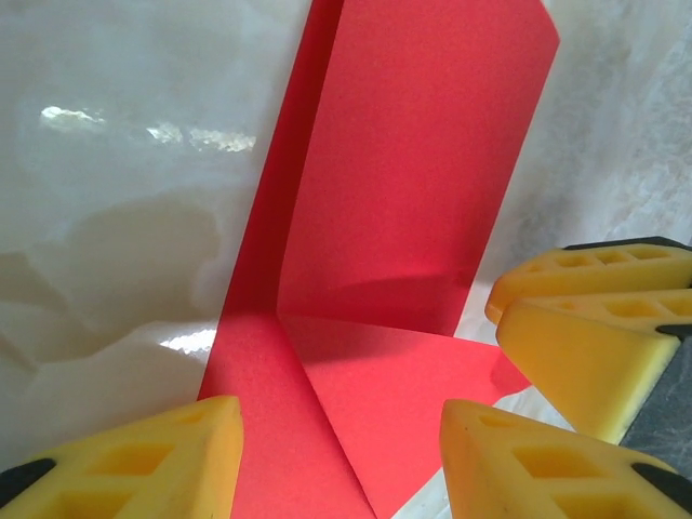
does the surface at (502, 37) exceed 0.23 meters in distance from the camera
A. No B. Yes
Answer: A
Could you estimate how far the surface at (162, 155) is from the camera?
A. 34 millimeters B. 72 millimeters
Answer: B
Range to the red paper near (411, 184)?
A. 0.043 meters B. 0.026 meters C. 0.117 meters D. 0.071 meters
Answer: C
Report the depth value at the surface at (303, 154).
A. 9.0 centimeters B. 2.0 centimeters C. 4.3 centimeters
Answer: A
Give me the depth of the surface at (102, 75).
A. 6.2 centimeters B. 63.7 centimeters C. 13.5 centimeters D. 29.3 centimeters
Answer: A
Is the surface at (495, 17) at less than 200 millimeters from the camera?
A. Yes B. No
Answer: A
